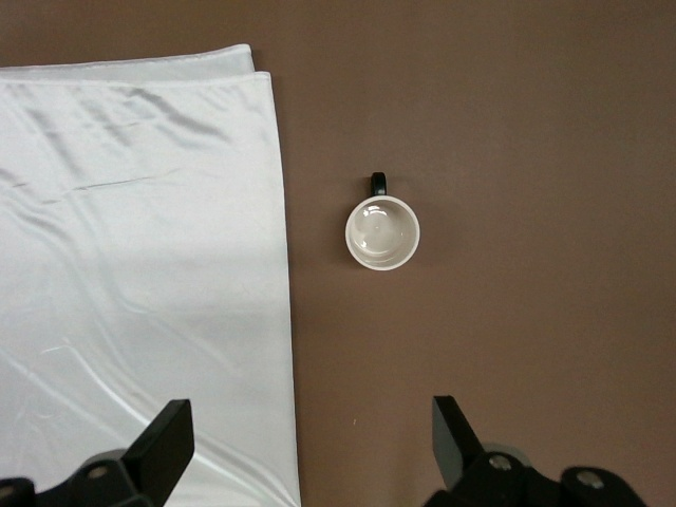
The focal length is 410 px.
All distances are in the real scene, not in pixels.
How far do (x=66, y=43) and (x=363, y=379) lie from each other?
650 mm

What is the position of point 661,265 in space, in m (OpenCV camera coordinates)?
(0.480, 0.016, 0.605)

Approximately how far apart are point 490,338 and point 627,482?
1.097 feet

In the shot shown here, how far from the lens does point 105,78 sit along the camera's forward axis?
22.56 inches

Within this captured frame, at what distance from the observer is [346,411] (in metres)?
0.641

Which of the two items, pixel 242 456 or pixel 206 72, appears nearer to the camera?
pixel 206 72

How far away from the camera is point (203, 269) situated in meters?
0.610

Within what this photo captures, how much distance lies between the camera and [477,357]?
626 millimetres

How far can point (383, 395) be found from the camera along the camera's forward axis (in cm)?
63.6

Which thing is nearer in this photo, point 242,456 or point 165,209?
point 165,209

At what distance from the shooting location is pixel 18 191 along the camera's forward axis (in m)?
0.595

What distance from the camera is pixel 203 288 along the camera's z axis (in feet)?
2.015

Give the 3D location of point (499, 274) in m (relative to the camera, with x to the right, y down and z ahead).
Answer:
(0.237, 0.028, 0.609)

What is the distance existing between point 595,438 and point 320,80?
693 millimetres

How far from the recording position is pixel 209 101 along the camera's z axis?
0.576 m

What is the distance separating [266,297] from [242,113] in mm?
268

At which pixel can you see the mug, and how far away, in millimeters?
(382, 232), 596 millimeters
